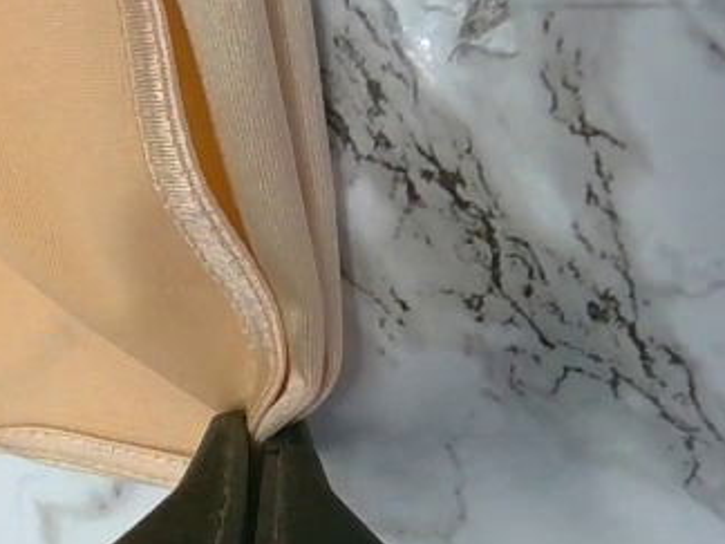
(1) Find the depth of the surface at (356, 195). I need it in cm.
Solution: About 12.2 cm.
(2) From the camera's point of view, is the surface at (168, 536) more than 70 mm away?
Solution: Yes.
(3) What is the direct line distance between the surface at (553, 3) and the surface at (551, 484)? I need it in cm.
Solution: My estimate is 7.2 cm.
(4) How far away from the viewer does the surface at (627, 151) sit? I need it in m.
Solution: Roughly 0.107 m.
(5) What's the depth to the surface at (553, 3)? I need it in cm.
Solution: It's roughly 10.1 cm from the lens.
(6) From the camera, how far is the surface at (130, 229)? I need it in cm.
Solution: About 12.9 cm.
